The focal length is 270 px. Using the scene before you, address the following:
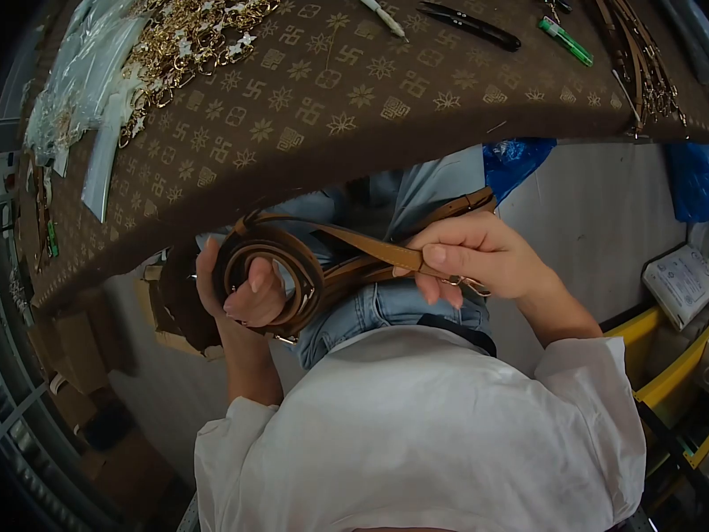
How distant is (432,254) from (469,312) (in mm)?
229

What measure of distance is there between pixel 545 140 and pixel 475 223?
2.564ft

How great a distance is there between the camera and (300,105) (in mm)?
208

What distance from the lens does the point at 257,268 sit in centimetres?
18.0

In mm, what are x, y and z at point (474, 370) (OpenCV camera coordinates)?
(94, 83, 189)

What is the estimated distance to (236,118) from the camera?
214mm

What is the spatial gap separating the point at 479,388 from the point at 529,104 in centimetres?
25.6

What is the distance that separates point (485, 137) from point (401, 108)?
0.339ft

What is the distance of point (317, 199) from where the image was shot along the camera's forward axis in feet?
2.20

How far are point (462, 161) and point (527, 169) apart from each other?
1.753ft

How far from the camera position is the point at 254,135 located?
21.7 centimetres

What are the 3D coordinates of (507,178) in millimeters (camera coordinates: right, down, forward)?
(496, -290, 754)

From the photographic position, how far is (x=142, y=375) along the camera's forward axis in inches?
44.78

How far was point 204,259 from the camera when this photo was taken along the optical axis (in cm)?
18.0

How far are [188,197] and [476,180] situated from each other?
39.9 centimetres

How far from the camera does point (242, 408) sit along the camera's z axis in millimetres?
251

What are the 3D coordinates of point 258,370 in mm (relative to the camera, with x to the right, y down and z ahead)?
(-110, 117, 278)

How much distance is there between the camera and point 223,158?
0.23 m
